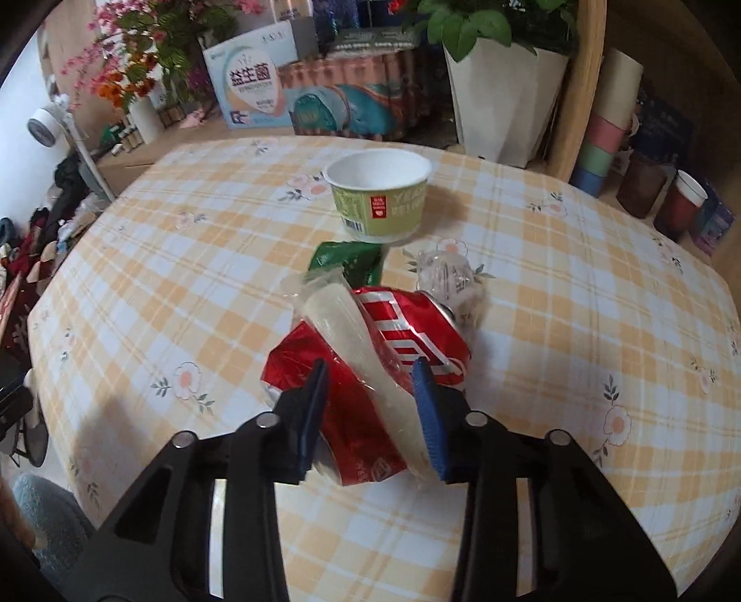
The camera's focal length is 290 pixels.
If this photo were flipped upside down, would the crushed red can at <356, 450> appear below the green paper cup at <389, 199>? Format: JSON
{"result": "no"}
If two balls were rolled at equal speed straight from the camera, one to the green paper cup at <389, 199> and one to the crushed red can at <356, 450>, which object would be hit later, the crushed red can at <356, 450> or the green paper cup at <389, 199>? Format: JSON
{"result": "the green paper cup"}
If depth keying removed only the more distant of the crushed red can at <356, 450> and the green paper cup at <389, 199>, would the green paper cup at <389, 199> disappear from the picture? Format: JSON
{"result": "yes"}
